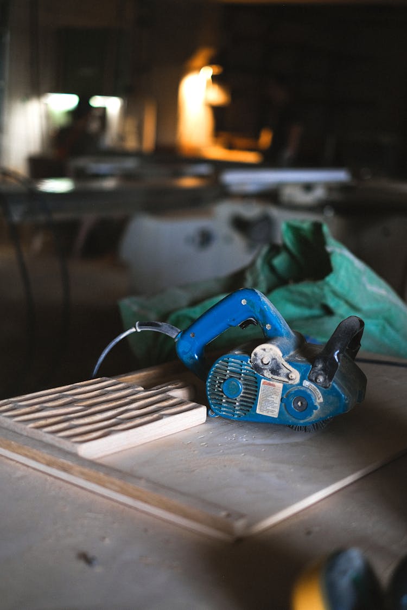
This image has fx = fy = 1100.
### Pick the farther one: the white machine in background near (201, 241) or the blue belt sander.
the white machine in background

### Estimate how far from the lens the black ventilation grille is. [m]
Looks like 1.77 meters.

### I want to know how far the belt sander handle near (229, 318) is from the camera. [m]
1.82 meters, roughly.

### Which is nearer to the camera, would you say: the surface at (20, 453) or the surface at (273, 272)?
The nearer one is the surface at (20, 453).

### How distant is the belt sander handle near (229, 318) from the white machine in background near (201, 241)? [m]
2.68 meters or so.

